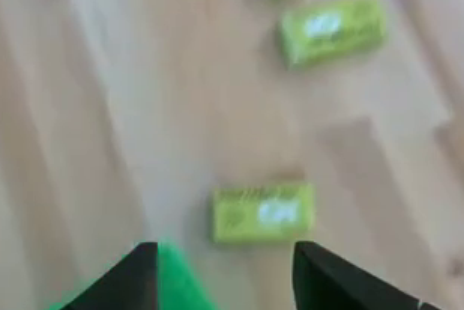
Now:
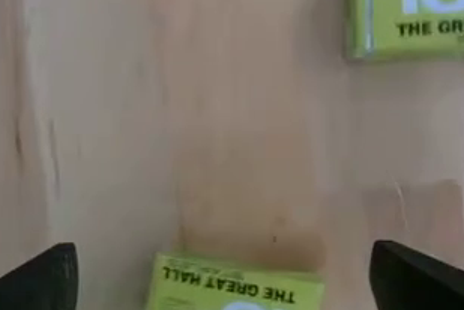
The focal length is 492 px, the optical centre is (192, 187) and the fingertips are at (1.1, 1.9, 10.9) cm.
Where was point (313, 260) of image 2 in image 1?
[301, 177]
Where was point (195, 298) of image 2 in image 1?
[242, 207]
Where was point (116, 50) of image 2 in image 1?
[158, 86]
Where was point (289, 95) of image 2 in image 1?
[261, 92]
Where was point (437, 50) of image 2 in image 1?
[331, 51]
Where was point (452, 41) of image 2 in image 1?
[336, 45]
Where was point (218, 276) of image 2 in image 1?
[251, 192]
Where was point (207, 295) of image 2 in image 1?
[247, 204]
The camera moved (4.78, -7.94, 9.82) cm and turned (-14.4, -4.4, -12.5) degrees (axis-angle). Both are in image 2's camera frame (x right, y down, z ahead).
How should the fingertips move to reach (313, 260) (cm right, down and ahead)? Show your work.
Same point in image 1: (301, 177)
Lens distortion: small
With the camera's turn undone = (301, 177) rotated by (14.4, 4.4, 12.5) degrees = (359, 79)
Parallax in y = 79 - 260 = -181 px
Pixels from centre = 79 - 187 = -108 px
Depth = (focal length × move down - pixels from centre × move ahead) / parallax = (492 × (-7.94) - (-108) × 9.82) / (-181) = (-3906.48 - (-1060.56)) / (-181) = -2845.92 / (-181) = 15.7 cm
Right of the camera = (x - centre x) × depth / focal length = (313 - 192) × 15.7 / 492 = 3.9 cm
Down from the camera = (y - centre y) × depth / focal length = (260 - 187) × 15.7 / 492 = 2.3 cm
Offset = (right, down, depth) - fingertips = (3.9, 2.3, 15.7) - (1.1, 1.9, 10.9) = (2.8, 0.4, 4.8) cm
Is that point where the fingertips would close? no
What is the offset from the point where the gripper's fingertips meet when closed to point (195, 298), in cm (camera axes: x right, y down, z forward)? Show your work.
Same point in image 1: (242, 207)
Lens distortion: small
With the camera's turn undone = (242, 207) rotated by (14.4, 4.4, 12.5) degrees = (290, 97)
Parallax in y = 97 - 298 = -201 px
Pixels from centre = 97 - 187 = -90 px
Depth = (focal length × move down - pixels from centre × move ahead) / parallax = (492 × (-7.94) - (-90) × 9.82) / (-201) = (-3906.48 - (-883.8)) / (-201) = -3022.68 / (-201) = 15.0 cm
Right of the camera = (x - centre x) × depth / focal length = (195 - 192) × 15.0 / 492 = 0.1 cm
Down from the camera = (y - centre y) × depth / focal length = (298 - 187) × 15.0 / 492 = 3.4 cm
Offset = (right, down, depth) - fingertips = (0.1, 3.4, 15.0) - (1.1, 1.9, 10.9) = (-1.0, 1.5, 4.1) cm
Is that point where the fingertips would close? no
